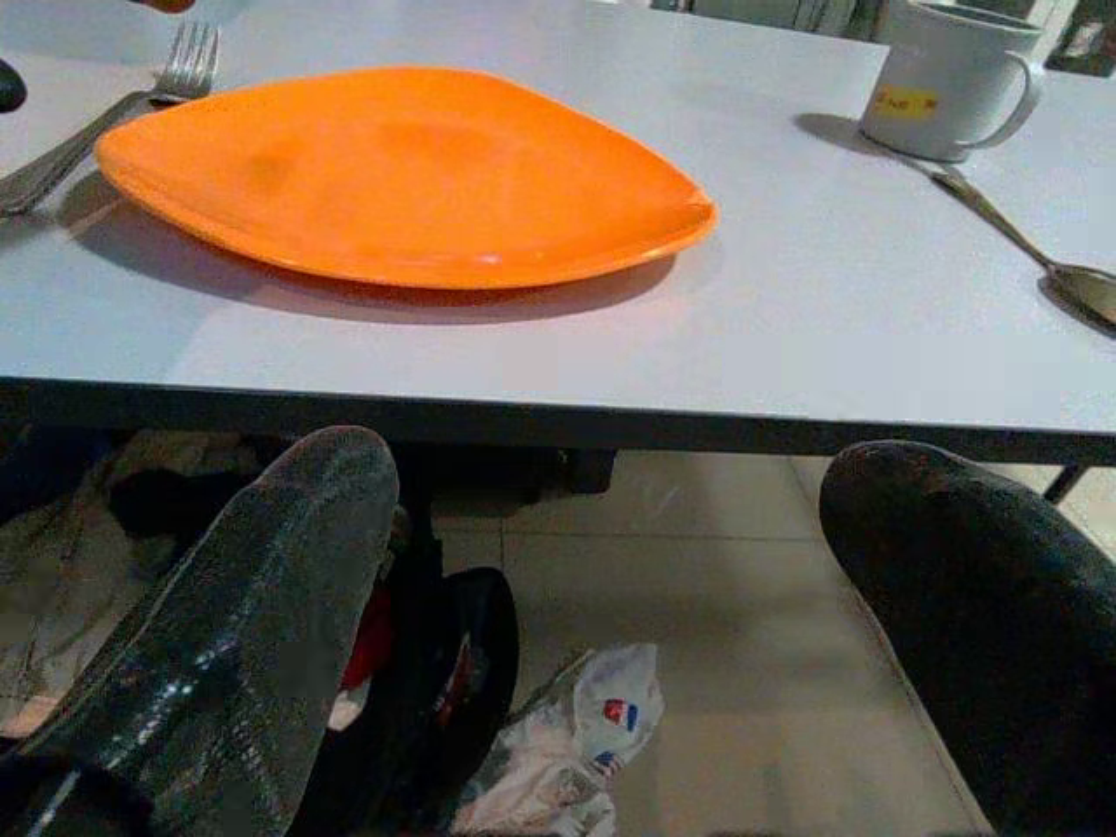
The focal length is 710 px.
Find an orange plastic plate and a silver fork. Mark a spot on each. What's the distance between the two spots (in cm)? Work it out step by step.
Orange plastic plate: pixel (396, 175), depth ~ 30.4 cm
Silver fork: pixel (187, 74), depth ~ 34.7 cm
Difference across the image ~ 13.0 cm
Depth difference = 34.7 - 30.4 = 4.3 cm
Distance = sqrt(difference across the image**2 + depth difference**2) = sqrt(13.0**2 + 4.3**2) = 13.7 cm
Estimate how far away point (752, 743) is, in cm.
84.8
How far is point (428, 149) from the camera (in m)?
0.332
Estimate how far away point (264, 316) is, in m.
0.213
